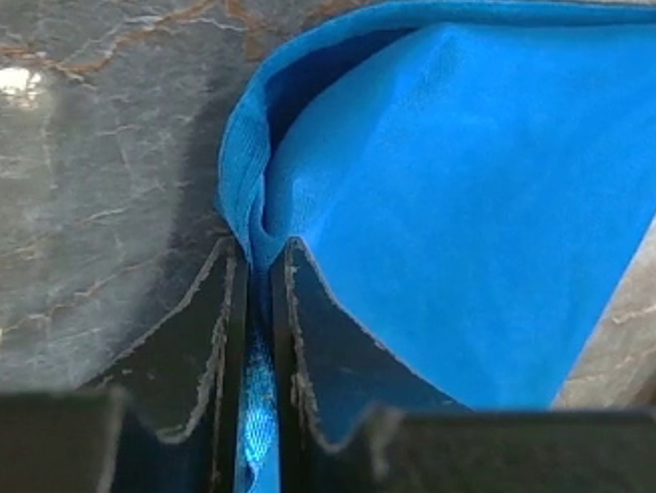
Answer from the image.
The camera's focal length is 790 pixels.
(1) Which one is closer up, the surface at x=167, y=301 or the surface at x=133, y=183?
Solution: surface at x=133, y=183
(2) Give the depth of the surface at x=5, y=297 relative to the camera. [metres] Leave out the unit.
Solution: 0.186
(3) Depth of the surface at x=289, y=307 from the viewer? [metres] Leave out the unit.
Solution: 0.110
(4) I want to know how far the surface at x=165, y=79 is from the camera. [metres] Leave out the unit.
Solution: 0.172
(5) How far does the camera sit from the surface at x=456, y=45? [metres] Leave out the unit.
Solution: 0.200
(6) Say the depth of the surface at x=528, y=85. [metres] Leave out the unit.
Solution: 0.204
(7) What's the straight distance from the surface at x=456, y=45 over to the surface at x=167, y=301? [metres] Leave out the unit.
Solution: 0.103
